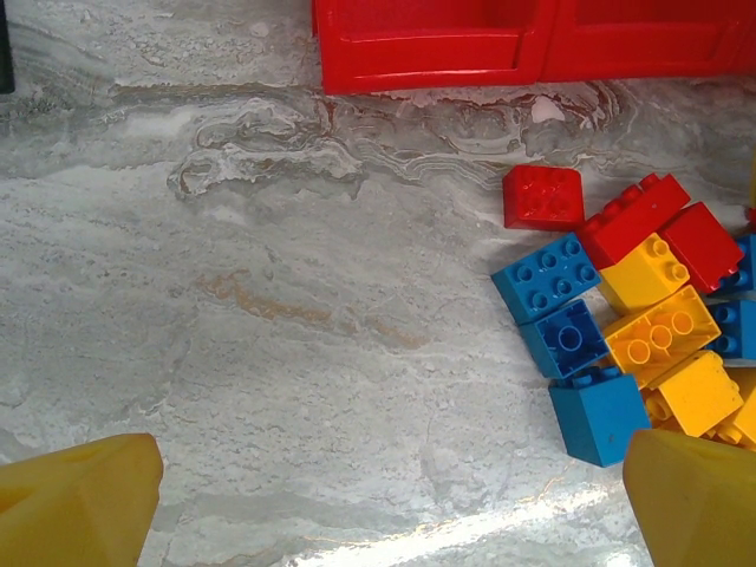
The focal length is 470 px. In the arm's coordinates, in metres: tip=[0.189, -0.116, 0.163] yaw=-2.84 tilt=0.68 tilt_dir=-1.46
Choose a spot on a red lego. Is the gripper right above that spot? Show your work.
Red lego: pixel (541, 195)
Where the gripper would land: (345, 415)
Error right in the image: about 0.105 m
Error up in the image: about 0.117 m
Image right, in the arm's axes = (cos(yaw), sin(yaw)) = (cos(-2.84), sin(-2.84)) = (-0.955, -0.297)
Image up, in the arm's axes = (-sin(yaw), cos(yaw)) = (0.297, -0.955)
Move = error right * image right + error up * image up = 0.105 * (-0.955, -0.297) + 0.117 * (0.297, -0.955) = (-0.066, -0.143) m
Target = tip + move = (0.189, -0.116) + (-0.066, -0.143) = (0.123, -0.259) m
Length of the move = sqrt((-0.066)^2 + (-0.143)^2) = 0.157 m
Lined up (within 0.02 m)? 0.157 >= 0.02, so no
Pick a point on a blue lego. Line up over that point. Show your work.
Blue lego: pixel (599, 410)
Where the gripper would land: (345, 415)
Error right in the image: about 0.122 m
Error up in the image: about 0.003 m
Image right, in the arm's axes = (cos(yaw), sin(yaw)) = (cos(-2.84), sin(-2.84)) = (-0.955, -0.297)
Image up, in the arm's axes = (-sin(yaw), cos(yaw)) = (0.297, -0.955)
Move = error right * image right + error up * image up = 0.122 * (-0.955, -0.297) + 0.003 * (0.297, -0.955) = (-0.116, -0.039) m
Target = tip + move = (0.189, -0.116) + (-0.116, -0.039) = (0.073, -0.155) m
Length of the move = sqrt((-0.116)^2 + (-0.039)^2) = 0.122 m
Lined up before moving (within 0.02 m)? 0.122 >= 0.02, so no
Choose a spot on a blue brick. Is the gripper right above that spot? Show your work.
Blue brick: pixel (534, 286)
Where the gripper would land: (345, 415)
Error right in the image: about 0.098 m
Error up in the image: about 0.066 m
Image right, in the arm's axes = (cos(yaw), sin(yaw)) = (cos(-2.84), sin(-2.84)) = (-0.955, -0.297)
Image up, in the arm's axes = (-sin(yaw), cos(yaw)) = (0.297, -0.955)
Move = error right * image right + error up * image up = 0.098 * (-0.955, -0.297) + 0.066 * (0.297, -0.955) = (-0.074, -0.092) m
Target = tip + move = (0.189, -0.116) + (-0.074, -0.092) = (0.115, -0.208) m
Length of the move = sqrt((-0.074)^2 + (-0.092)^2) = 0.118 m
Lined up (within 0.02 m)? 0.118 >= 0.02, so no
